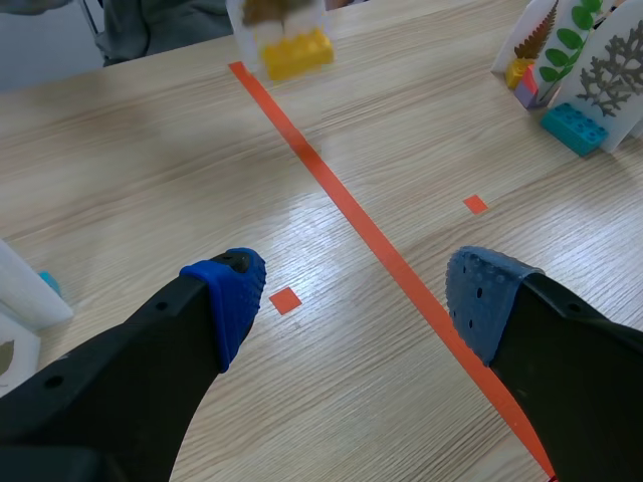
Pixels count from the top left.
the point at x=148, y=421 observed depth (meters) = 0.08
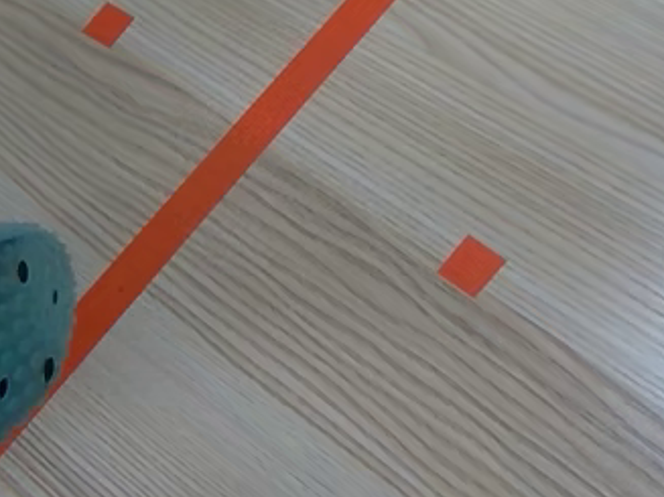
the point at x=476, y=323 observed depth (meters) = 0.30
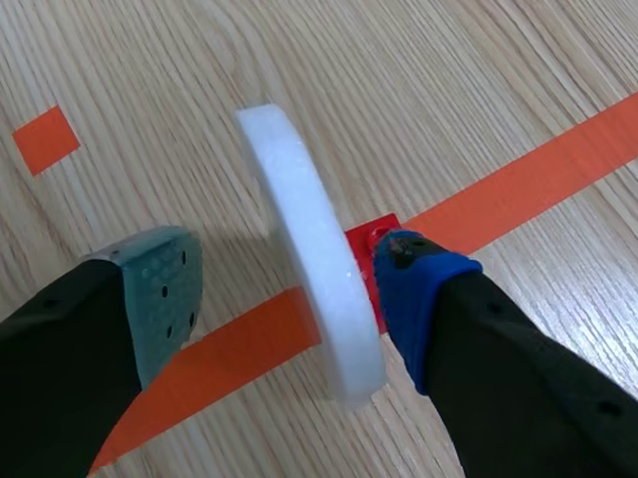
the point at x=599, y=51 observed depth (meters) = 0.18
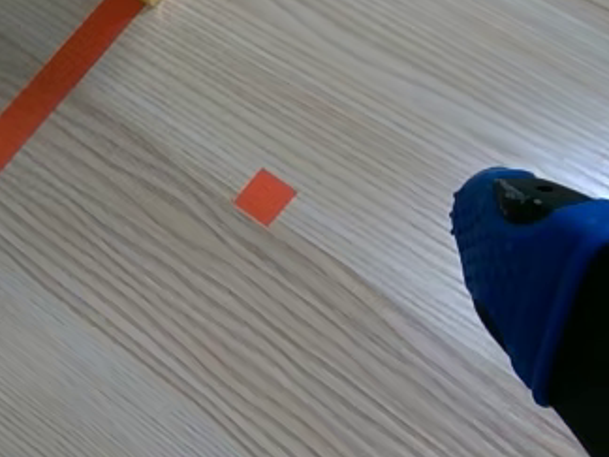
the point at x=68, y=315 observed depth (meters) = 0.30
